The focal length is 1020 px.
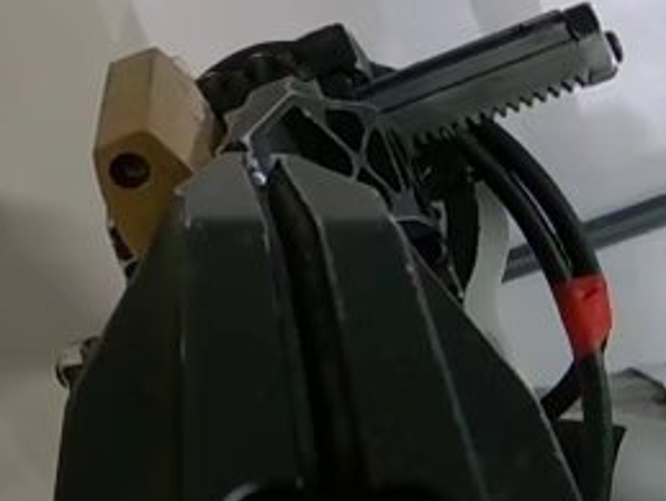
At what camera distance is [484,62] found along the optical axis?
0.618 feet

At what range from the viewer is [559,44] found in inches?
7.21

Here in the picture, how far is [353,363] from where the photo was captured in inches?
2.67

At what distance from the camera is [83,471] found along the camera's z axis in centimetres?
6.3

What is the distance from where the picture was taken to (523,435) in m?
0.069

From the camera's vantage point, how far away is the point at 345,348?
0.225 feet

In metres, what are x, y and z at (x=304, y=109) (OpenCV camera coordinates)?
(-0.005, -0.023, 0.162)

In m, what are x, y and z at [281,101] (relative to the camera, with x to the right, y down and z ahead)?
(-0.008, -0.023, 0.158)

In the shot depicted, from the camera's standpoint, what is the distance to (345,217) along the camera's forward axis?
8.0 centimetres

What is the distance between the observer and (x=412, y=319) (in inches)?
2.84

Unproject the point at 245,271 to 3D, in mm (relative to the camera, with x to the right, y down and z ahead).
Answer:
(-6, 1, 74)

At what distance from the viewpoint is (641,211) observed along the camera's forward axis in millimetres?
972

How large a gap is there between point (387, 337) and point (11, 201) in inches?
12.08
